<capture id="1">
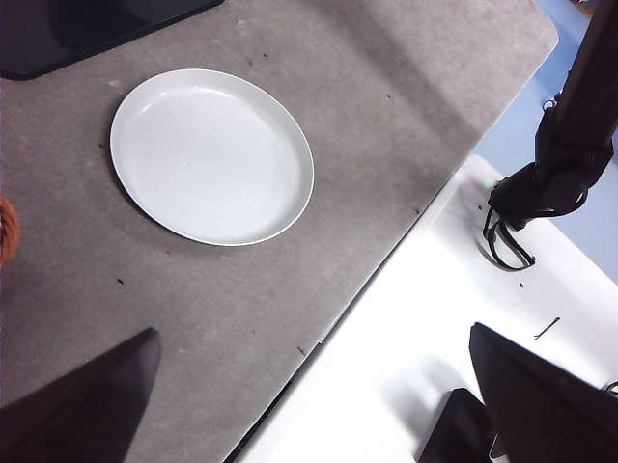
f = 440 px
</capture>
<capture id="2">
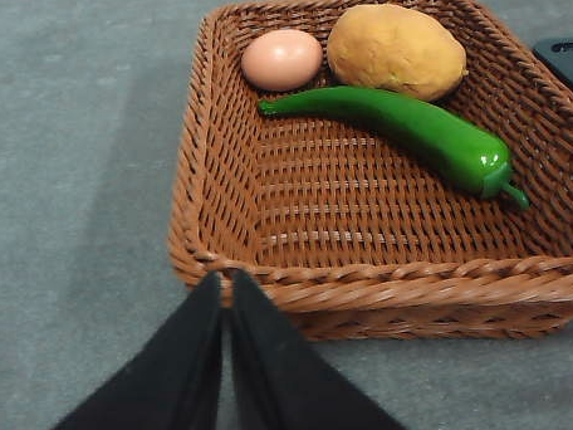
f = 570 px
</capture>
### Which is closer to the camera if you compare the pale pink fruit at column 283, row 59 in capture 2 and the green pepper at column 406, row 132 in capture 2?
the green pepper

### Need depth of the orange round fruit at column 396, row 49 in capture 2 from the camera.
14.0 inches

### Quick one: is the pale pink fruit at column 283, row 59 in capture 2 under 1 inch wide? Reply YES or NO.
NO

